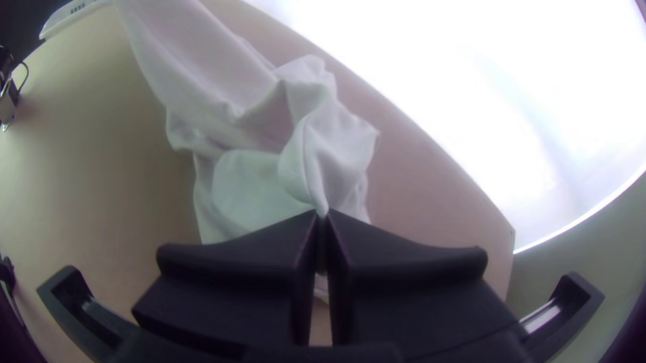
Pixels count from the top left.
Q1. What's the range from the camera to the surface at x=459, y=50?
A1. The distance between the lens and the surface at x=459, y=50 is 462 millimetres.

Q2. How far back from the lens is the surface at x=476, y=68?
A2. The surface at x=476, y=68 appears at a camera distance of 457 millimetres.

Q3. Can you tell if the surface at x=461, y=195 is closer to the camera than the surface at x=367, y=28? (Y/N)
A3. Y

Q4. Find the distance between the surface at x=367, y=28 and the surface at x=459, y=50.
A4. Straight-line distance, the surface at x=367, y=28 to the surface at x=459, y=50: 271 millimetres.

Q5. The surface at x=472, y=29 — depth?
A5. Judging by eye, the surface at x=472, y=29 is 410 millimetres from the camera.

